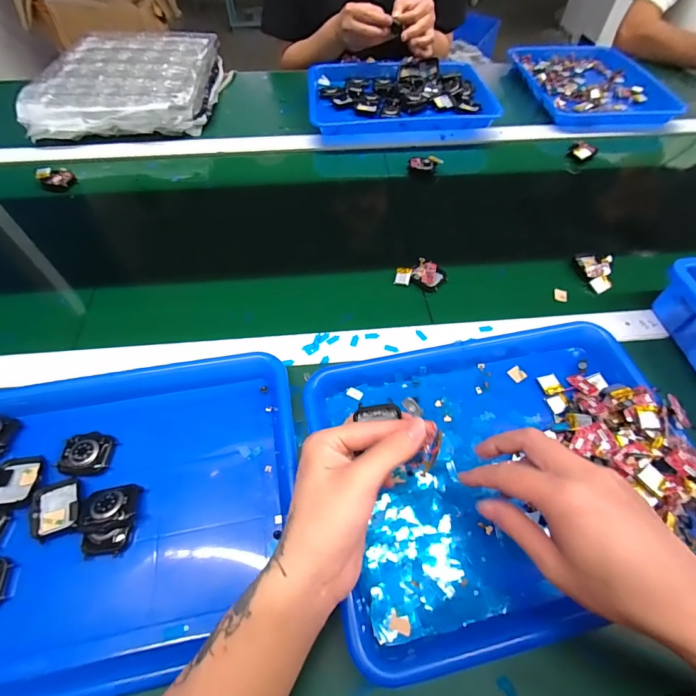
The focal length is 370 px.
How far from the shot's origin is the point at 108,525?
29.2cm

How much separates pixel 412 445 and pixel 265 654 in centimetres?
14.2

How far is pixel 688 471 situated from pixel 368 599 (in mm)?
275

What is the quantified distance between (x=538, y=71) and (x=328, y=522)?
96.3 cm

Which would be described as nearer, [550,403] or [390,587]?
[390,587]

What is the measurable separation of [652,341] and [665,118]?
503 millimetres

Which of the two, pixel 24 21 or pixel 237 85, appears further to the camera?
pixel 24 21

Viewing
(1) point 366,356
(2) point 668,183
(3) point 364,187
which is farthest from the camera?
(2) point 668,183

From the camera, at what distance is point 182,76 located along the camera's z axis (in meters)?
0.658

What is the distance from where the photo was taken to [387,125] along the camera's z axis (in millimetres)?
641

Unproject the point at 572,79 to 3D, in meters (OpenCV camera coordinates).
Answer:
(0.455, -0.543, 0.775)

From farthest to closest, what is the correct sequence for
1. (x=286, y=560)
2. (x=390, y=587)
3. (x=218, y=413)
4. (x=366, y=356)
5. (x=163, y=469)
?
1. (x=366, y=356)
2. (x=218, y=413)
3. (x=163, y=469)
4. (x=390, y=587)
5. (x=286, y=560)

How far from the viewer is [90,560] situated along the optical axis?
11.50 inches

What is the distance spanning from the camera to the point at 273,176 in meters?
0.664

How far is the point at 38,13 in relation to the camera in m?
1.344

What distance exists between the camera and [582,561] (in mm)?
208

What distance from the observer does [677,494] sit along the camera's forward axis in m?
0.300

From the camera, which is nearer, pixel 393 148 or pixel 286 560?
pixel 286 560

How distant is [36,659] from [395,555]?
0.274 meters

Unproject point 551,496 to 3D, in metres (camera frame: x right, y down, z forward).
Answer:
(0.124, 0.091, 0.224)

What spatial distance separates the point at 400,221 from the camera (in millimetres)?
1442

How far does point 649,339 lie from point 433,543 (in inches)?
13.79

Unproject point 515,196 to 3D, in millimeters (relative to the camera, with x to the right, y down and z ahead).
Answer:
(615, -554, 1387)
